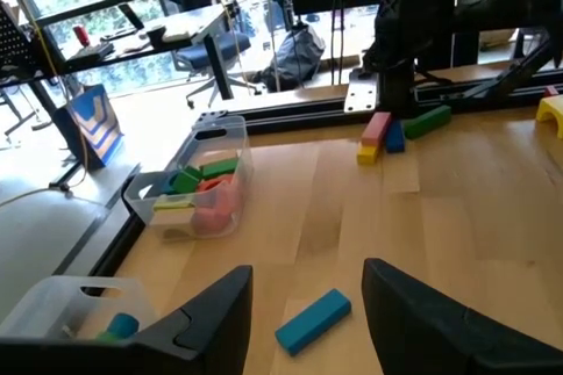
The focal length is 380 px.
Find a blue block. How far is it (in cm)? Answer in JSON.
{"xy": [313, 322], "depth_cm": 35.2}
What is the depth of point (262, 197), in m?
0.543
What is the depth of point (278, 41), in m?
3.011
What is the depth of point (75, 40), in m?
2.421
